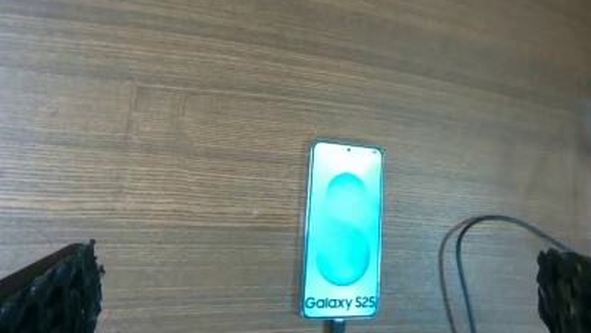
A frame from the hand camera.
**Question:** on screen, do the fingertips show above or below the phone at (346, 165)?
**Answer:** below

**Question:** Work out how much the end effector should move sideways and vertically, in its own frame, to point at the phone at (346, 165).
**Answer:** right by 1.5 cm and down by 16.0 cm

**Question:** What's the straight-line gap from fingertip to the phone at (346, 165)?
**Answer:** around 32.6 cm

